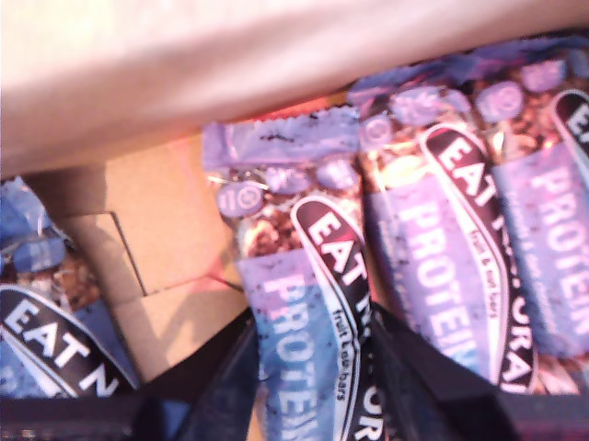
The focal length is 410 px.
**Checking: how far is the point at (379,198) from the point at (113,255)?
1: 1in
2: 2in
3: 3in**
3

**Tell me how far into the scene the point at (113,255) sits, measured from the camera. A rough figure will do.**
5in

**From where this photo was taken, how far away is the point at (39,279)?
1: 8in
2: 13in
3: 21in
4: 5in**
4

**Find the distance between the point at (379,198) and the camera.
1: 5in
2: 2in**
1

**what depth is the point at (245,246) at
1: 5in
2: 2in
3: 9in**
1

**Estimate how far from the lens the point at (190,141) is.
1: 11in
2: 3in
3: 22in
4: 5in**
4

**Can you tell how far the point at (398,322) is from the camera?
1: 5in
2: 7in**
1

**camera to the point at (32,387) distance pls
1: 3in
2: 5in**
2

